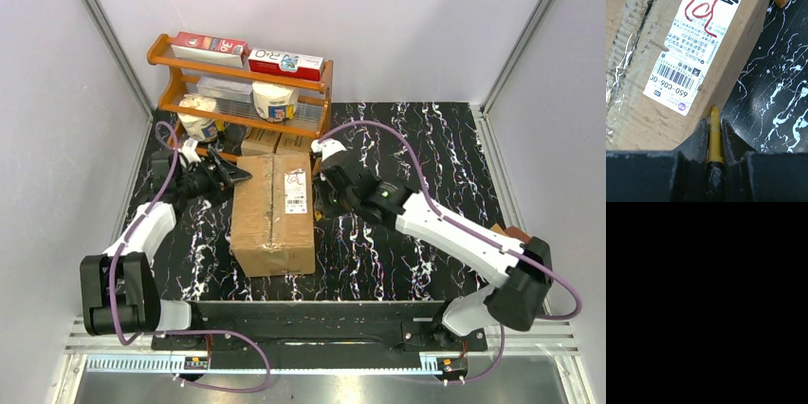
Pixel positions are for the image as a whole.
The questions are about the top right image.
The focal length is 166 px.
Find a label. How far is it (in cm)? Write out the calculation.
Location: (693, 54)
Edge pixels: (667, 36), (713, 58)
Apparent size = sqrt((713 - 667)^2 + (58 - 36)^2) = 51 px
True size: about 5.0 cm
Depth = focal length * true size / apparent size = 166 * 5.0 / 51 = 16.3 cm
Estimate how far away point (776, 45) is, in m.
0.32
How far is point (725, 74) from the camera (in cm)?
17.0
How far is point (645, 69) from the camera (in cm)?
16.3
